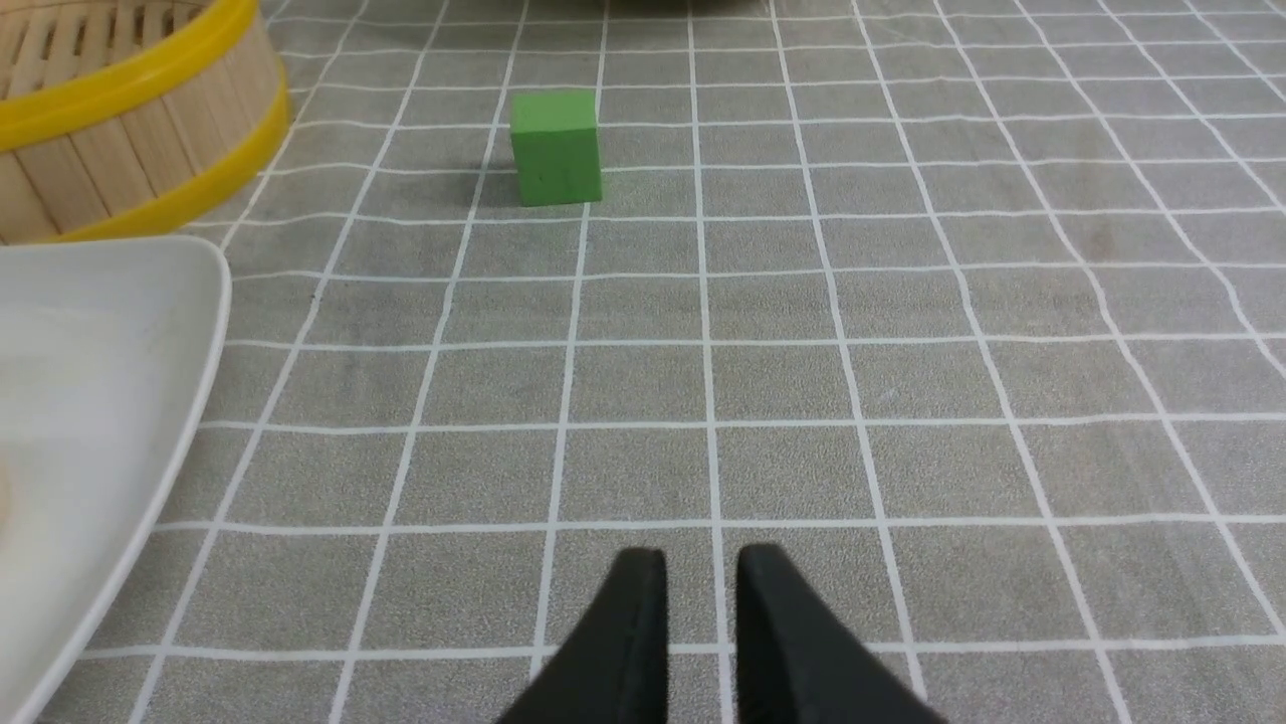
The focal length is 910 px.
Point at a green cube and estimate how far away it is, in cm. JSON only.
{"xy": [557, 145], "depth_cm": 38.0}
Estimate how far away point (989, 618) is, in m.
0.247
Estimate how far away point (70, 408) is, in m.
0.298
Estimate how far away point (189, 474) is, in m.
0.285
